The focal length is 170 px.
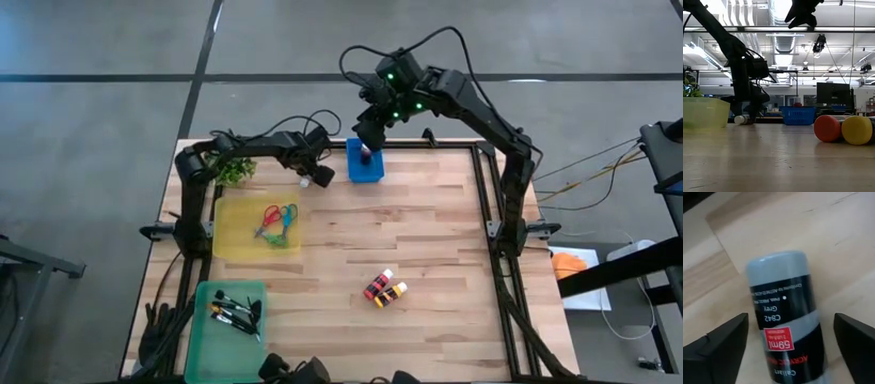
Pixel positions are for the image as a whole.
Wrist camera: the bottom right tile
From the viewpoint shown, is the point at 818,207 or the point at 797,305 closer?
the point at 797,305

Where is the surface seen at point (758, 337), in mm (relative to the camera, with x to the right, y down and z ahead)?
(-14, 33, 114)

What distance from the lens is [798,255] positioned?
0.272ft

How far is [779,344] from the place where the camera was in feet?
0.263

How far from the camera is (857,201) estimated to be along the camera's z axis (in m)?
0.109

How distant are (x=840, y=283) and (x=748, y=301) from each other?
0.198 feet

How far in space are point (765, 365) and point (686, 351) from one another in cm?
6.7

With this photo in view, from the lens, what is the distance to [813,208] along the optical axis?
109 mm

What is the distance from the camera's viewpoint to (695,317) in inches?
4.49

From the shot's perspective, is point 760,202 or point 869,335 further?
point 760,202

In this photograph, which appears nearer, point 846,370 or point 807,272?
point 807,272

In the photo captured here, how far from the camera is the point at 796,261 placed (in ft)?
0.266

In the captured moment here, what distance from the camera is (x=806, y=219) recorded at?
0.360ft

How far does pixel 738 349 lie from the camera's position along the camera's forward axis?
86 mm

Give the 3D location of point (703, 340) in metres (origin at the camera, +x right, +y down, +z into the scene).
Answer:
(-0.030, 0.021, 0.069)

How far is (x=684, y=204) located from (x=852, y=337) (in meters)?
0.126

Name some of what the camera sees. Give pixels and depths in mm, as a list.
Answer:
- grey paint bottle [786, 317]: 79 mm

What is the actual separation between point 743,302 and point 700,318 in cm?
3.1
